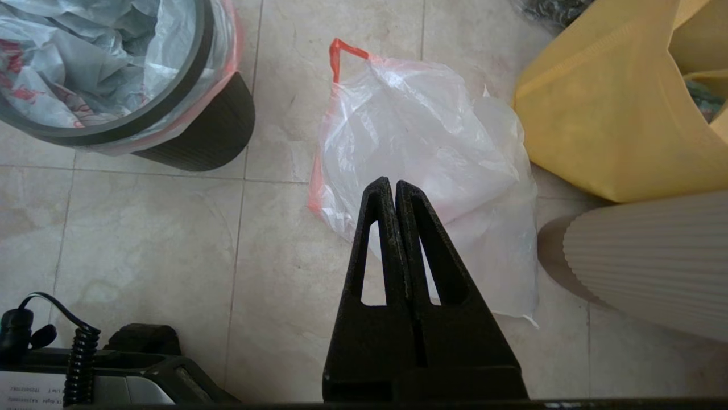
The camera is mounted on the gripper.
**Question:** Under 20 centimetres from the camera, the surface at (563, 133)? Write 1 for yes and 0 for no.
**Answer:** 0

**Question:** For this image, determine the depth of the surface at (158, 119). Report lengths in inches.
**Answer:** 15

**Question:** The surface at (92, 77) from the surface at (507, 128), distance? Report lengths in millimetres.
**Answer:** 548

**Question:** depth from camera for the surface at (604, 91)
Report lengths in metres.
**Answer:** 0.44

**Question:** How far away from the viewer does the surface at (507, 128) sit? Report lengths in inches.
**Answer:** 20

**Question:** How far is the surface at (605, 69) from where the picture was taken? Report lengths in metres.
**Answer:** 0.43

